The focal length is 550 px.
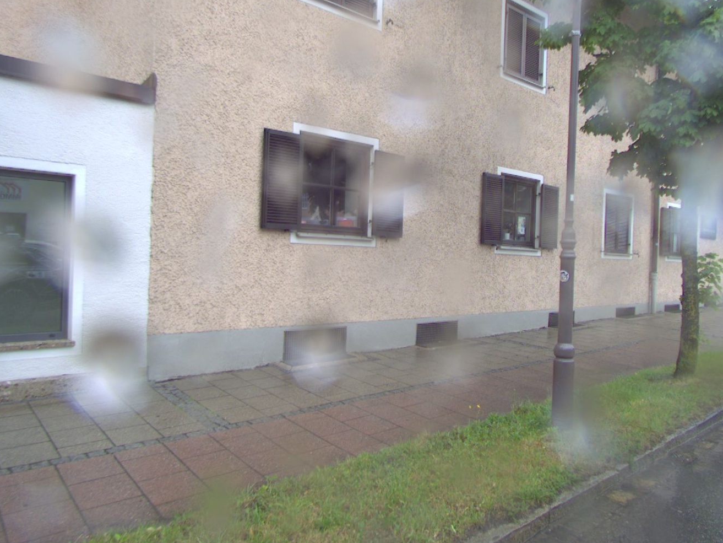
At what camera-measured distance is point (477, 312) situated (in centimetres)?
907

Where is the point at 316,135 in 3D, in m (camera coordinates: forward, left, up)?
(6.88, 0.57, 1.65)

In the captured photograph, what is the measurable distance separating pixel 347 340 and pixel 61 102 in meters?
4.25

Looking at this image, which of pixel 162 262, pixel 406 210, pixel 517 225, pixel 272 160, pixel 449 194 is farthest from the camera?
pixel 517 225

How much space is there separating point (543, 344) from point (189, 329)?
5.35 metres

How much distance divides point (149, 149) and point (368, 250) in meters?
3.14

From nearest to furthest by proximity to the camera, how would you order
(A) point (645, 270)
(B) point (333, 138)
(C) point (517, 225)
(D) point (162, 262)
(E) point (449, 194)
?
1. (D) point (162, 262)
2. (B) point (333, 138)
3. (E) point (449, 194)
4. (C) point (517, 225)
5. (A) point (645, 270)

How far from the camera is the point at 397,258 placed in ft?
25.8

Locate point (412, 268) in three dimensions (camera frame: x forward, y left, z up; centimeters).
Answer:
(807, -74, 4)

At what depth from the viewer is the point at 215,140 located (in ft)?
19.6

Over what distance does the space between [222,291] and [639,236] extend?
10.4m

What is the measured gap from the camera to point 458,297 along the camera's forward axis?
8780 millimetres

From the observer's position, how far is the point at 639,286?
42.2ft

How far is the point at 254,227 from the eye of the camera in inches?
250

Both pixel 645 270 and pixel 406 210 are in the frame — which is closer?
pixel 406 210

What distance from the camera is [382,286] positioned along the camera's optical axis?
769 cm

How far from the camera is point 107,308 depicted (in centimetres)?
536

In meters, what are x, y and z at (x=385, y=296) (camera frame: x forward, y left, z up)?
(7.74, -0.33, -0.35)

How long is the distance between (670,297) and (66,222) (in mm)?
13819

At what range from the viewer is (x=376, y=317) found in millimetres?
7610

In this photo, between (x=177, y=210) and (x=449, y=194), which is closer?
(x=177, y=210)

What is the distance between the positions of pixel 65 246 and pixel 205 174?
1.57m
